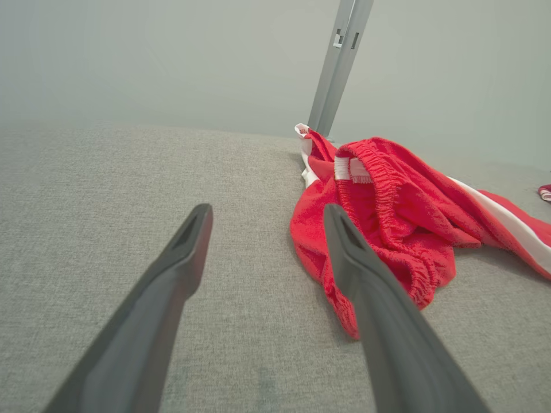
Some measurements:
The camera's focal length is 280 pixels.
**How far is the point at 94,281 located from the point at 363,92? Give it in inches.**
29.0

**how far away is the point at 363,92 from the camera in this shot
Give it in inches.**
28.7

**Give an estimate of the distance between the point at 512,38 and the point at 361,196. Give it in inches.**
33.1

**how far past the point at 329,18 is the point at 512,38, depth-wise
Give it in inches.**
4.4

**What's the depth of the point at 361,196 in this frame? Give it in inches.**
9.2

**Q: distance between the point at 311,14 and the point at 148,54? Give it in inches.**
14.2

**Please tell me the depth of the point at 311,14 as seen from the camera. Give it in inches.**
23.0

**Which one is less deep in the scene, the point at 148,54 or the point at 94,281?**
point at 94,281

